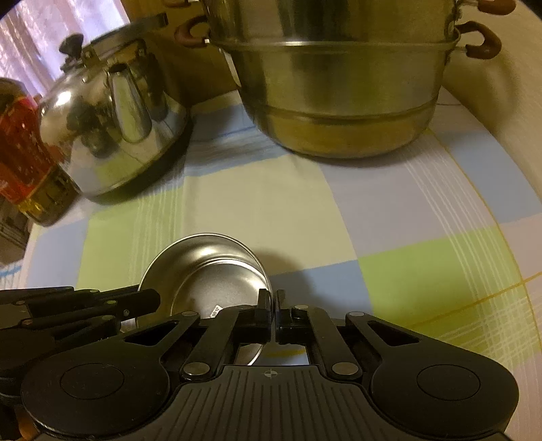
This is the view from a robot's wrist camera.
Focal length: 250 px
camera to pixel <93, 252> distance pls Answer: Approximately 29.0 centimetres.
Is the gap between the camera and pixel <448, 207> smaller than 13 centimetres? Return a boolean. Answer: False
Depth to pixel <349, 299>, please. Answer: I'd say 20.2 centimetres.
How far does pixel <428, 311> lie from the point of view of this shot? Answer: Pixel <428, 311> sits about 17.9 centimetres away.
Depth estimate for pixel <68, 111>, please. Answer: 20.7 centimetres or so.
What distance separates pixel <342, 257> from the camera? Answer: The depth is 22.1 centimetres.
